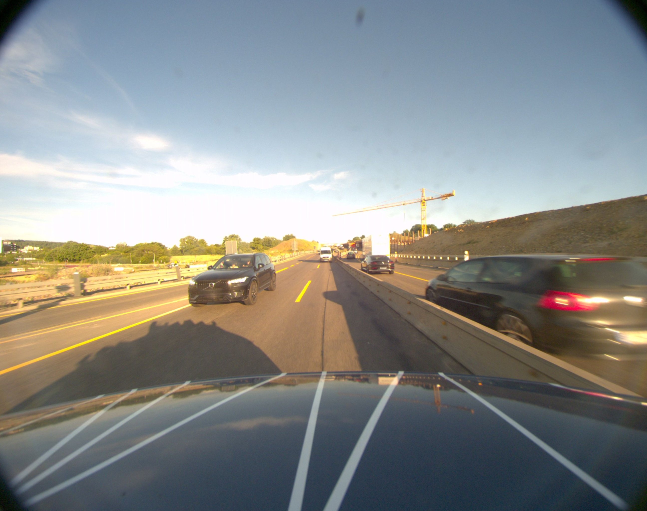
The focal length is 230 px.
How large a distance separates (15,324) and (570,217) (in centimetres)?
3261

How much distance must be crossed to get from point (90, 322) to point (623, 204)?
30.3 meters

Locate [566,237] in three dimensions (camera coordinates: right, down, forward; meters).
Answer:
(18.22, -1.55, 17.12)

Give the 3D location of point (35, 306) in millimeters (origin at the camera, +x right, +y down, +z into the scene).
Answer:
(-11976, 2012, 9410)

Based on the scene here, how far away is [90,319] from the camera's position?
7049mm

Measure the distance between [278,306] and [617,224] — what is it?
22392mm

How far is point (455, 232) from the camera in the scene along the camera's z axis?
34.2m

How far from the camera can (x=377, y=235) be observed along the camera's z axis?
30177mm

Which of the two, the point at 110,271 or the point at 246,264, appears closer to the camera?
the point at 246,264

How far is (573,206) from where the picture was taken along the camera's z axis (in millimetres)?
20177

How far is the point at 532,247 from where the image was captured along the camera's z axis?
736 inches

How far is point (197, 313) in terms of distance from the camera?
7181 mm

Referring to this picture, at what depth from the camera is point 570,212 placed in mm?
19929

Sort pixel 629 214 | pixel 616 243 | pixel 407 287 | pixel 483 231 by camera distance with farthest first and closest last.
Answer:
1. pixel 483 231
2. pixel 629 214
3. pixel 616 243
4. pixel 407 287

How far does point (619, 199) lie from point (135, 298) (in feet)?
106

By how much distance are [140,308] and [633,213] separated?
2799 cm

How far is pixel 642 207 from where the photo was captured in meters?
14.7

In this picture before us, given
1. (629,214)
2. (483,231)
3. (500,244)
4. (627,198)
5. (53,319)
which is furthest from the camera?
(483,231)

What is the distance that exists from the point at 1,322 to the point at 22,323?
2.90 ft

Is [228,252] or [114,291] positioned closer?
[114,291]

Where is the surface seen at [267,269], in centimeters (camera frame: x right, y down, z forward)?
(-249, 49, 982)

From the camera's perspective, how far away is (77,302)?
9747 millimetres

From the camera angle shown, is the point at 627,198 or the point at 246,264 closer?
the point at 246,264
